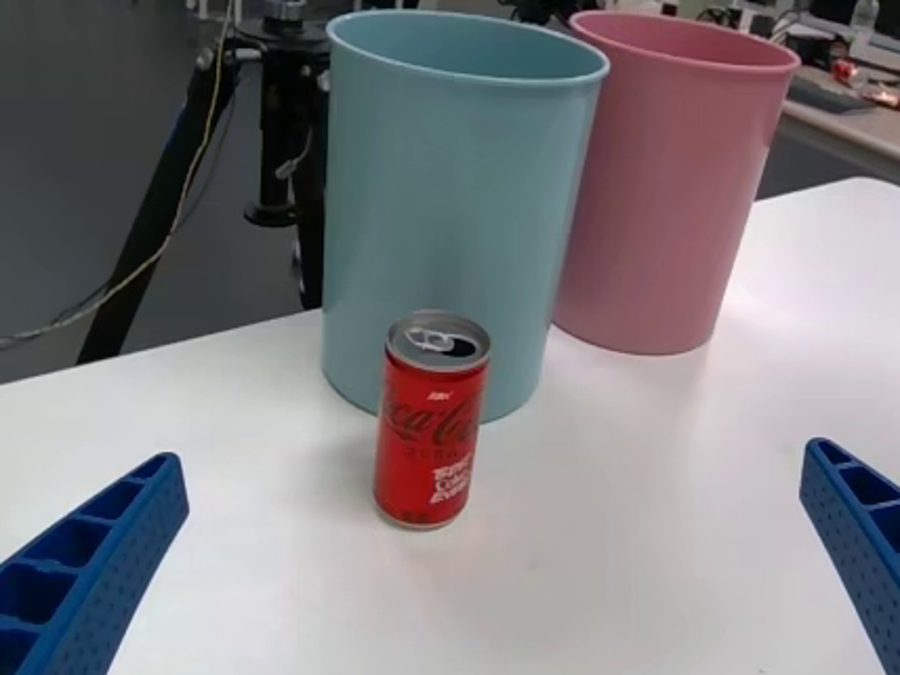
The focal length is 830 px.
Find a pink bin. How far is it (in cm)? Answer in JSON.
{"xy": [678, 146], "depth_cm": 54.2}
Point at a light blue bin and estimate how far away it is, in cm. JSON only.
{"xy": [467, 165], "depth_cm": 42.9}
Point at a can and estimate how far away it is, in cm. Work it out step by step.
Pixel: (436, 381)
Edges: (421, 527), (441, 312)
Span in pixels = √((441 - 421)² + (527 - 312)²) = 216 px
Actual span ≈ 11.1 cm
Distance = focal length · actual span / span in pixels = 830 · 11.1 / 216 = 42.7 cm
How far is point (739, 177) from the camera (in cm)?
57.1
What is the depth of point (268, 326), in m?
0.58
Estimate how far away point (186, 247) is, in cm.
252.1
